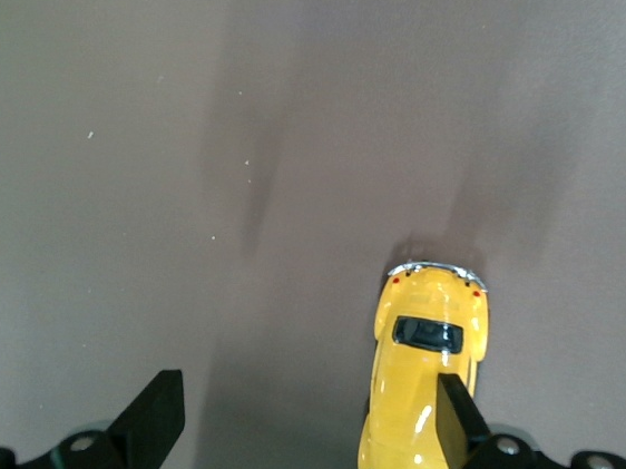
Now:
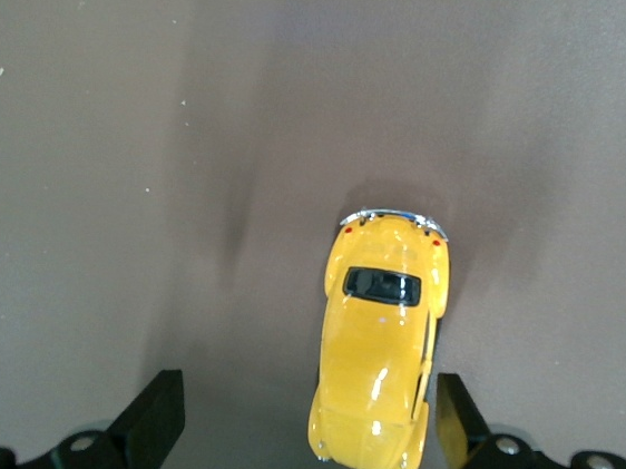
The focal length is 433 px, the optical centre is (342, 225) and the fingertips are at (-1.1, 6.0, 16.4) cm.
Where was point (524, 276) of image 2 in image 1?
[557, 322]
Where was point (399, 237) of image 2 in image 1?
[442, 289]
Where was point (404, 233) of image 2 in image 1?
[447, 284]
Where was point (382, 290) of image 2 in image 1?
[427, 337]
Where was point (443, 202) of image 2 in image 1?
[482, 254]
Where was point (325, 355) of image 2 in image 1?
[375, 393]
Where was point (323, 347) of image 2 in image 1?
[373, 385]
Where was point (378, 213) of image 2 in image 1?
[422, 265]
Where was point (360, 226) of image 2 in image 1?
[406, 277]
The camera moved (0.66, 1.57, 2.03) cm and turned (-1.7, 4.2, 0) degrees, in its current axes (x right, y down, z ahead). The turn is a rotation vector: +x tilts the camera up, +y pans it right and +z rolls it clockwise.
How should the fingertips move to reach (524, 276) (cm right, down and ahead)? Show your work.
Match in image 1: (557, 322)
Lens distortion: small
Corrected for the turn = (557, 322) rotated by (1.7, -4.2, 0) degrees = (518, 306)
Parallax in y = 306 - 276 = 30 px
Pixels from centre = 306 - 225 = 81 px
Depth = (focal length × move down - pixels from centre × move ahead) / parallax = (433 × 1.57 - 81 × 2.03) / 30 = (679.81 - 164.43) / 30 = 515.38 / 30 = 17.2 cm
Right of the camera = (x - centre x) × depth / focal length = (524 - 342) × 17.2 / 433 = 7.2 cm
Down from the camera = (y - centre y) × depth / focal length = (276 - 225) × 17.2 / 433 = 2.0 cm
From the fingertips = (right, down, depth) - fingertips = (7.2, 2.0, 17.2) - (-1.1, 6.0, 16.4) = (8.3, -4.0, 0.8) cm
Between the fingers? no
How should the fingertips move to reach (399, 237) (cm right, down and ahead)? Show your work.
Match in image 1: (442, 289)
Lens distortion: small
Corrected for the turn = (442, 289) rotated by (1.7, -4.2, 0) degrees = (409, 275)
Parallax in y = 275 - 237 = 38 px
Pixels from centre = 275 - 225 = 50 px
Depth = (focal length × move down - pixels from centre × move ahead) / parallax = (433 × 1.57 - 50 × 2.03) / 38 = (679.81 - 101.5) / 38 = 578.31 / 38 = 15.2 cm
Right of the camera = (x - centre x) × depth / focal length = (399 - 342) × 15.2 / 433 = 2.0 cm
Down from the camera = (y - centre y) × depth / focal length = (237 - 225) × 15.2 / 433 = 0.4 cm
From the fingertips = (right, down, depth) - fingertips = (2.0, 0.4, 15.2) - (-1.1, 6.0, 16.4) = (3.1, -5.6, -1.2) cm
Between the fingers? no
